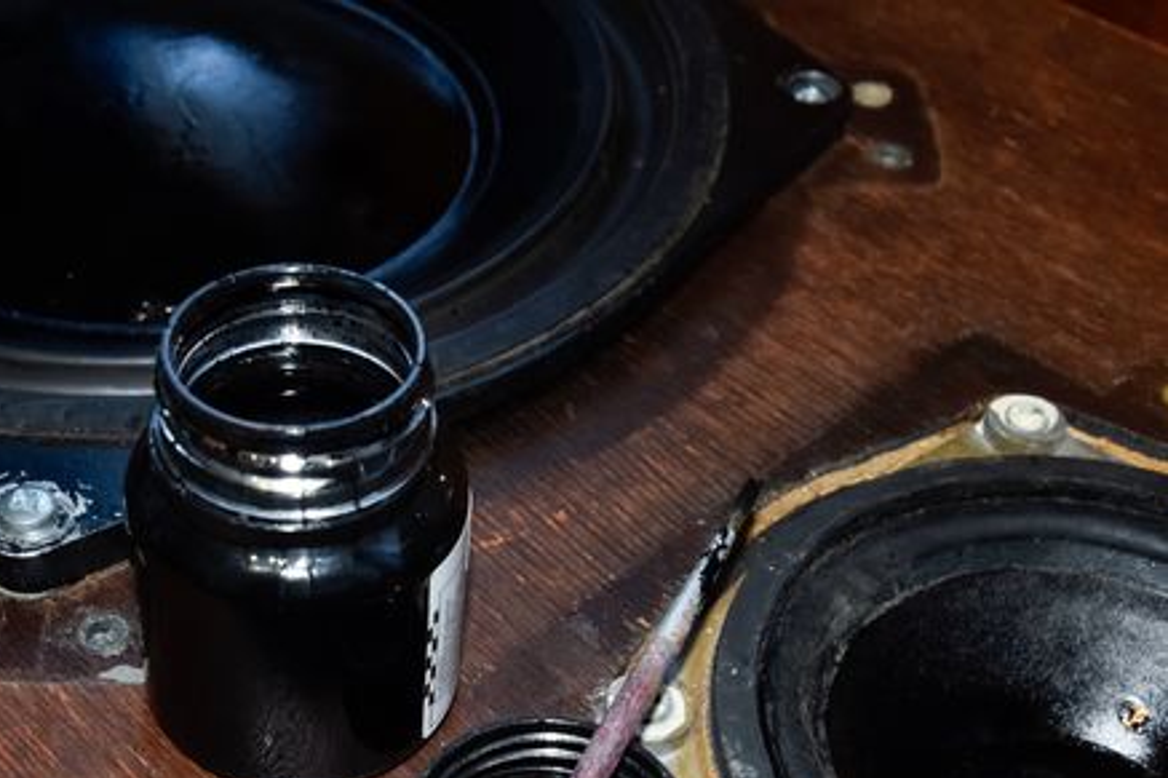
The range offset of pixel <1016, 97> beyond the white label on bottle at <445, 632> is one hundred forty-three millimetres.
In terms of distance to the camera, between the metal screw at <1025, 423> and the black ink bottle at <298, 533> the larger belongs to the metal screw.
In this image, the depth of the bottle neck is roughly four hundred thirteen millimetres.
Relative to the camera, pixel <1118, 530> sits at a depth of four hundred fifty-five millimetres.
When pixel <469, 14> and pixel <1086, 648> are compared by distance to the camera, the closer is pixel <1086, 648>.
